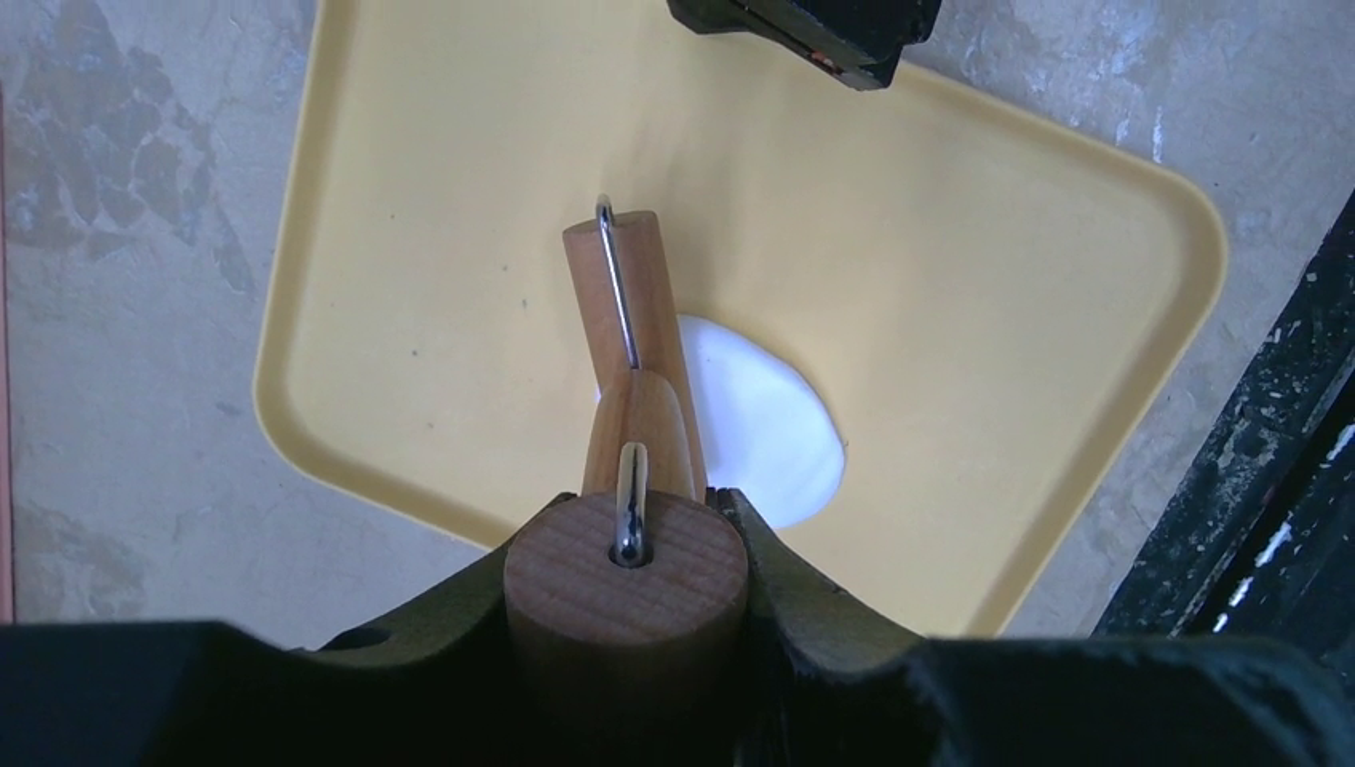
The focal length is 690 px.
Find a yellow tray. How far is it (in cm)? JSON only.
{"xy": [967, 262], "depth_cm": 23.5}
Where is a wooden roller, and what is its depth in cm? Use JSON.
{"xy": [623, 611], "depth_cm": 8.1}
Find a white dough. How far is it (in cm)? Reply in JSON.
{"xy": [769, 435], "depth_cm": 25.3}
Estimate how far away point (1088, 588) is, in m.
0.27
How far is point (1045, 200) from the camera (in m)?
0.23
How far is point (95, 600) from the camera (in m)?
0.33
